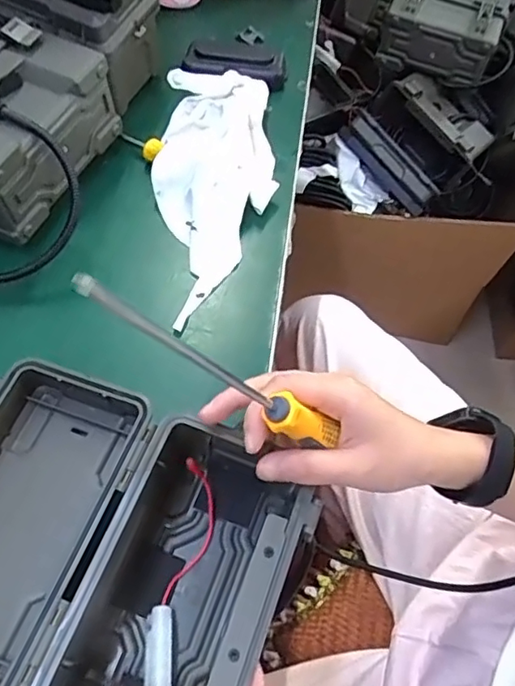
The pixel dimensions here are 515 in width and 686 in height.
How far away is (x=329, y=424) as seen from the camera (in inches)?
13.44

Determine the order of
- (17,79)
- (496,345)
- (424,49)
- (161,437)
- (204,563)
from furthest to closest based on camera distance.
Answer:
(496,345) > (424,49) > (17,79) > (204,563) > (161,437)

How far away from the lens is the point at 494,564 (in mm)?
468

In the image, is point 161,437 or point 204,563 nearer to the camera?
point 161,437

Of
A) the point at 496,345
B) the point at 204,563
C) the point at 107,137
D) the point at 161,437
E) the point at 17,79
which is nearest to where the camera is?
the point at 161,437

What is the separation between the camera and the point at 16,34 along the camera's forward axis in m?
0.47

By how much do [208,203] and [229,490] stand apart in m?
0.25

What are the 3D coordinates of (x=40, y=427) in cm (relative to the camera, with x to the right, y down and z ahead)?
(-14.4, 5.6, 38.3)

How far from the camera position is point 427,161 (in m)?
0.84

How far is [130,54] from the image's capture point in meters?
0.53

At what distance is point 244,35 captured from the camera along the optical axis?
2.050 ft

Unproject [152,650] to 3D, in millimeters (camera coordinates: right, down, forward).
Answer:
(-63, 184, 350)

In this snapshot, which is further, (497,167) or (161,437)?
(497,167)

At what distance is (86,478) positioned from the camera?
1.203 ft

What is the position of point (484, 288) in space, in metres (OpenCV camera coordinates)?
(0.414, -0.100, 1.020)

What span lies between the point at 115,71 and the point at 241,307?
24.7cm

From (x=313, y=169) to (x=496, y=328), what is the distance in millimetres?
560

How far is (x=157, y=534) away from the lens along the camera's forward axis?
0.39 meters

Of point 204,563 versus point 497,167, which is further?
point 497,167

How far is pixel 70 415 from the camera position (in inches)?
15.13

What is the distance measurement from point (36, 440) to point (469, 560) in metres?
0.37

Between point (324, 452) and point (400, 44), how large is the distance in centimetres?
67.6

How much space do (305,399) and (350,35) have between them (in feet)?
2.63
